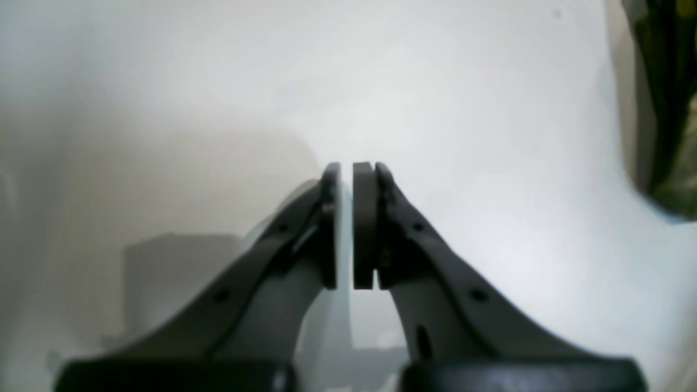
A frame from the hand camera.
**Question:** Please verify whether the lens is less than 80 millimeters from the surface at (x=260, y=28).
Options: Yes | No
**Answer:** No

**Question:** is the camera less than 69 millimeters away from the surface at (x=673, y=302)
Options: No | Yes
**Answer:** No

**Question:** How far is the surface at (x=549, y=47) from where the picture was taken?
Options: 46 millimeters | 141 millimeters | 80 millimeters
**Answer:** 141 millimeters

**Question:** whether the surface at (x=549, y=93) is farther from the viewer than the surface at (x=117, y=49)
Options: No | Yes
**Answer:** Yes

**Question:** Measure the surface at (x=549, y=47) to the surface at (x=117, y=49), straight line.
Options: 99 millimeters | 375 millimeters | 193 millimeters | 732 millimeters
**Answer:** 193 millimeters

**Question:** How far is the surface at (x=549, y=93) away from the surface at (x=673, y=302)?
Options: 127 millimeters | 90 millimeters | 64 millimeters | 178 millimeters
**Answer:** 127 millimeters

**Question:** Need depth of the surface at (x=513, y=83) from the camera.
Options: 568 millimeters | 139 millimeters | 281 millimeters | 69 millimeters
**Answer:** 139 millimeters

